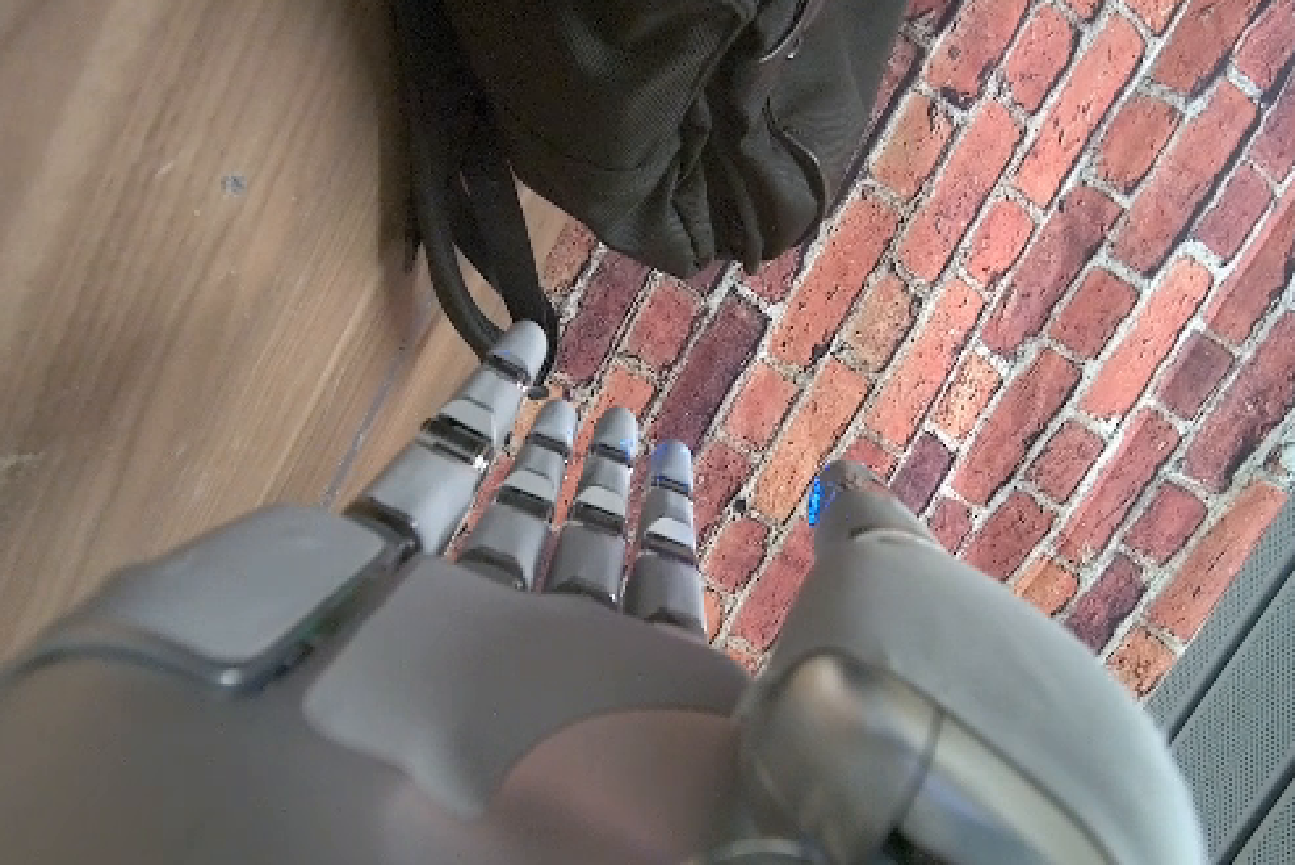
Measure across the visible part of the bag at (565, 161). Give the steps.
True span ~ 21.9 cm
Endpoints: (411, 161), (849, 161)
Span in the image = 849 - 411 = 438 px
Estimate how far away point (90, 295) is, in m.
0.165
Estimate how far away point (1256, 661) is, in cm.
119.4
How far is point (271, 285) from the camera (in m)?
0.236
